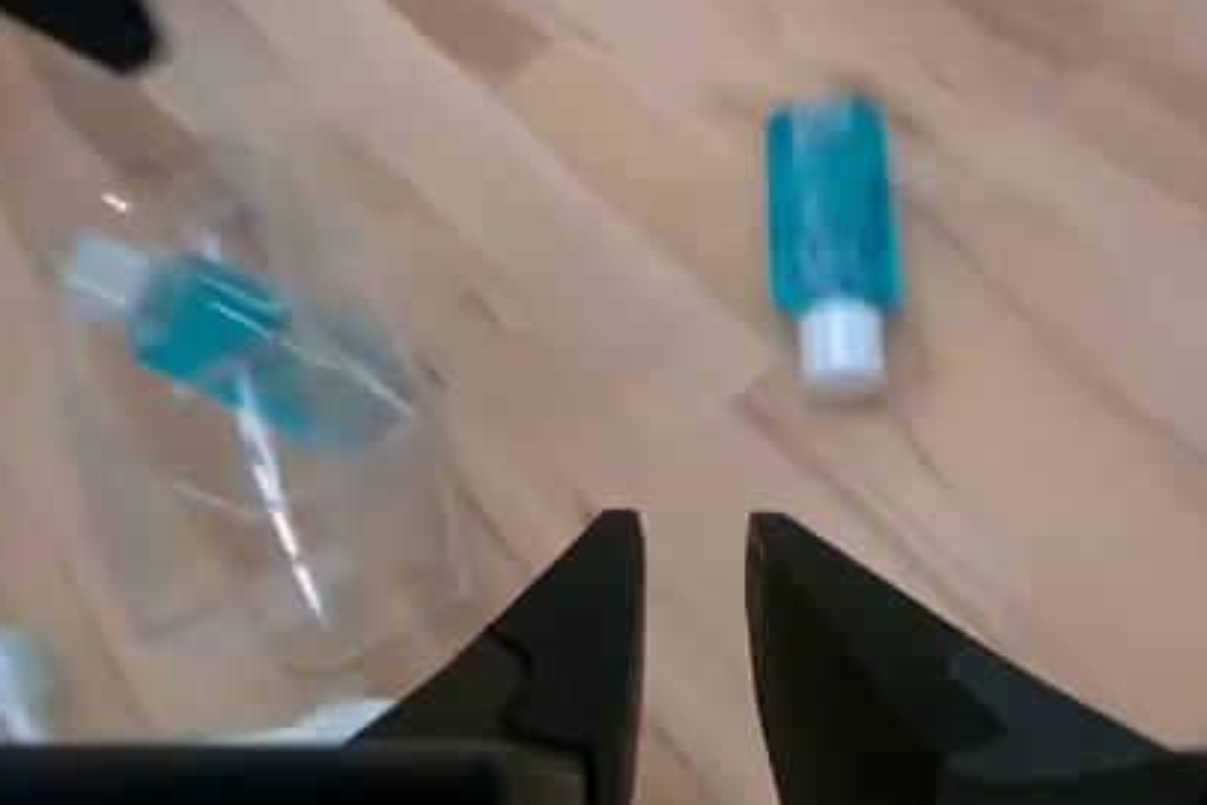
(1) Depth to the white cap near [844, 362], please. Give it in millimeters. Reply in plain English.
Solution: The camera sees the white cap near [844, 362] at a depth of 260 mm.
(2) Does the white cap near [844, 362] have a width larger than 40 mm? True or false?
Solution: false
